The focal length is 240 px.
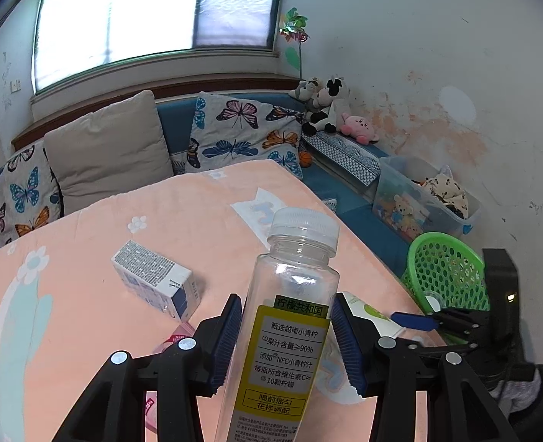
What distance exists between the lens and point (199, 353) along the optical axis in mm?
70

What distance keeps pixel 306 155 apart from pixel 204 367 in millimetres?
1283

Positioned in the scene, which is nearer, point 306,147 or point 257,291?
point 257,291

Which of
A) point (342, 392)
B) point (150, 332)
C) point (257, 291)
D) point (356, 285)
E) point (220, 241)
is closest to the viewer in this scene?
point (257, 291)

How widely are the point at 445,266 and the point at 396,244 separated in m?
0.41

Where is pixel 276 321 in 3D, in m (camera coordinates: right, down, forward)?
(0.002, 0.042, 0.093)

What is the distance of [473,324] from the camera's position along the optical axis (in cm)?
16.1

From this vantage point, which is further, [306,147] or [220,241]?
[306,147]

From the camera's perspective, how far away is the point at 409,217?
2.642ft

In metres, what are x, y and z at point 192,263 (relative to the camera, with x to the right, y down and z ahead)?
(-0.116, 0.061, 0.327)

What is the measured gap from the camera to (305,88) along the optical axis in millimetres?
1247

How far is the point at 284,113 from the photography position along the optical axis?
1201 millimetres

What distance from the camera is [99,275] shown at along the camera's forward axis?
28.8 cm

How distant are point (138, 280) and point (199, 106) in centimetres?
104.3

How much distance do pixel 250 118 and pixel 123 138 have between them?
2.030ft

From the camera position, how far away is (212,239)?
369mm

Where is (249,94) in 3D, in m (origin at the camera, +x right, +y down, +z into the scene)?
(-0.133, -0.716, 1.201)

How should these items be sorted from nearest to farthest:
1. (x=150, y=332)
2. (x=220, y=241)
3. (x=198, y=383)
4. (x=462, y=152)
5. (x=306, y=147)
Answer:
(x=198, y=383) < (x=150, y=332) < (x=220, y=241) < (x=462, y=152) < (x=306, y=147)

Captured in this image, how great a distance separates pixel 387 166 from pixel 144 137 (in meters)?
1.03

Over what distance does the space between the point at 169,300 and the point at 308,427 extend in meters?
0.20

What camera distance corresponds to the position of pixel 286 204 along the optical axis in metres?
0.46

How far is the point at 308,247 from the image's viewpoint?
109mm

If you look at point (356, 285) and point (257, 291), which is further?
point (356, 285)
